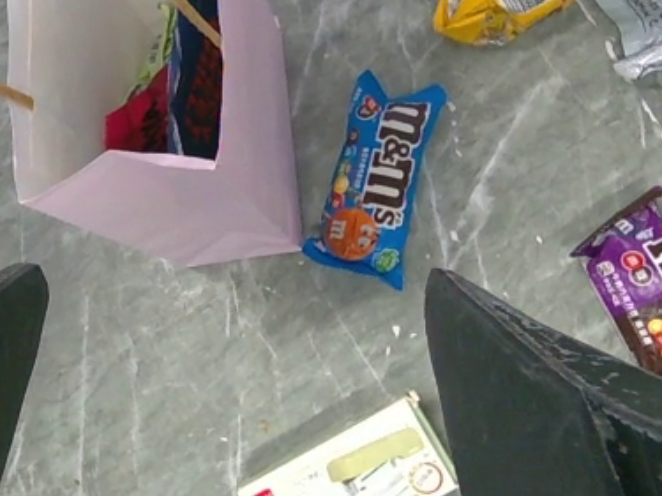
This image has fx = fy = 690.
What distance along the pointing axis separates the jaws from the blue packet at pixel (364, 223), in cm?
17.4 cm

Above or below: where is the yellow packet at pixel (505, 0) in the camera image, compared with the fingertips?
Above

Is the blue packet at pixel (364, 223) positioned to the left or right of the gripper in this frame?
Right

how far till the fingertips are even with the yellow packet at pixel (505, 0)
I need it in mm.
272 mm

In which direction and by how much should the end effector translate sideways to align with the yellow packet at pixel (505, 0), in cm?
Right 14.1 cm

